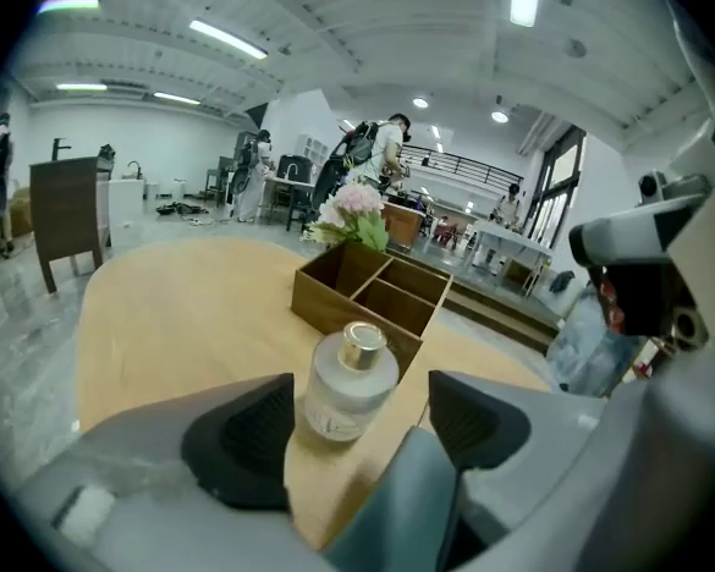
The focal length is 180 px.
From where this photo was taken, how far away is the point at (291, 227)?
around 114.3 inches
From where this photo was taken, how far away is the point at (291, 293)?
around 13.0 inches
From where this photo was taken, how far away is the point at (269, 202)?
around 116.0 inches
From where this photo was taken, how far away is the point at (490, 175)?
around 189.7 inches
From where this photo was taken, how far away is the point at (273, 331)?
around 9.4 inches
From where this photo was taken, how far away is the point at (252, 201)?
around 103.4 inches
